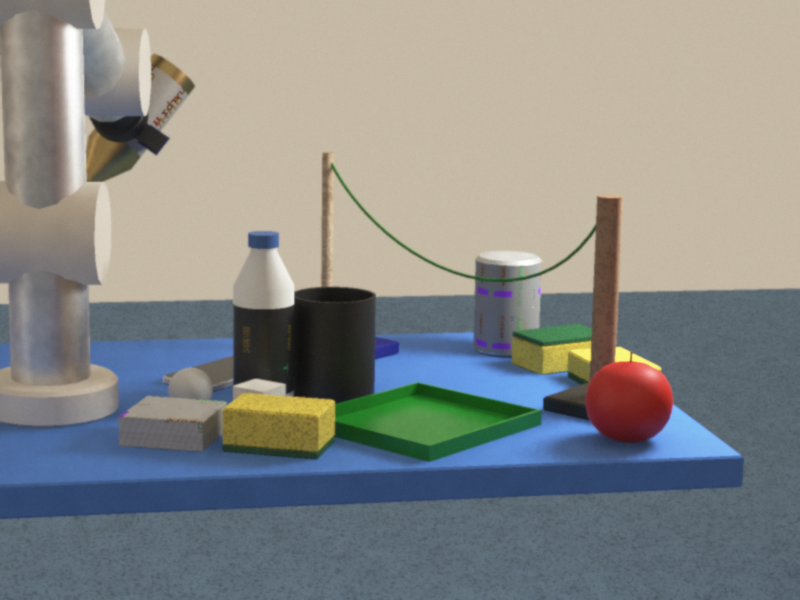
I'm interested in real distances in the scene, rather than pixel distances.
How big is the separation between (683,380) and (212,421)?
12.256ft

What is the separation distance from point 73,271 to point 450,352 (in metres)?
0.50

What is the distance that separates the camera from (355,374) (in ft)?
5.41

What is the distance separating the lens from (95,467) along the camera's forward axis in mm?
1438

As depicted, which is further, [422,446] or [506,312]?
[506,312]

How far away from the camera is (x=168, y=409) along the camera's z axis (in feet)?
4.99

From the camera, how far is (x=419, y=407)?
1640 mm

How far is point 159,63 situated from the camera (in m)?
2.06

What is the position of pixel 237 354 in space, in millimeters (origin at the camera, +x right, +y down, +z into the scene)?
(-158, 53, 1626)

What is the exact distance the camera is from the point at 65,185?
5.051ft

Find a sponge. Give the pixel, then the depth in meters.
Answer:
[279, 426], 1.473 meters

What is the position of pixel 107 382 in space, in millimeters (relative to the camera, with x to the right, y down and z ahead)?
(-278, 79, 1589)

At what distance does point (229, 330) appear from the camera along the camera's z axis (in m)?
5.67

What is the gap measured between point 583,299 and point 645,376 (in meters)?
4.82

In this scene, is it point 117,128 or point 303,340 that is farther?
point 117,128

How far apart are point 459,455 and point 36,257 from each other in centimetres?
42.9

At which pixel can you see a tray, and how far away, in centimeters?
[429, 420], 159.4 centimeters

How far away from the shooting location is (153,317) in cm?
585.6

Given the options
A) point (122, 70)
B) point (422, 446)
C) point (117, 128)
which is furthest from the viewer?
point (117, 128)
